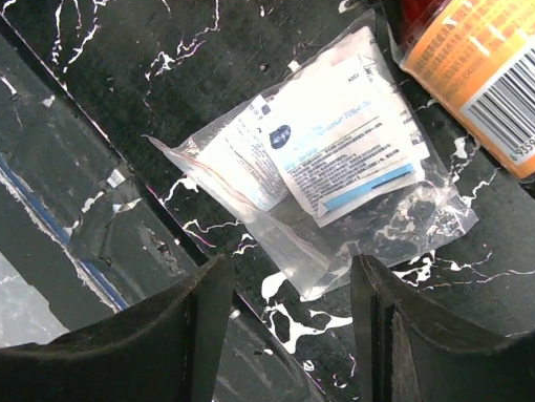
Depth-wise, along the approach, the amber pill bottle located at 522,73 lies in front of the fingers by 0.008 meters.
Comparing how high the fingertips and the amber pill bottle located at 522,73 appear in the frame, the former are lower.
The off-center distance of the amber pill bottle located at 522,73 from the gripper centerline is 0.060 meters right.
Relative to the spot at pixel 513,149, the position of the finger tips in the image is lower.
